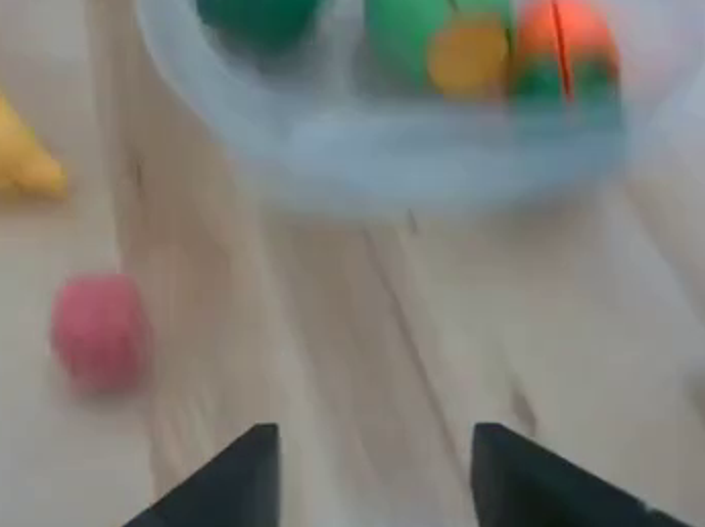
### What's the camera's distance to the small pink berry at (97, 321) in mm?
162 mm

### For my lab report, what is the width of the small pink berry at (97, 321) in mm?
22 mm

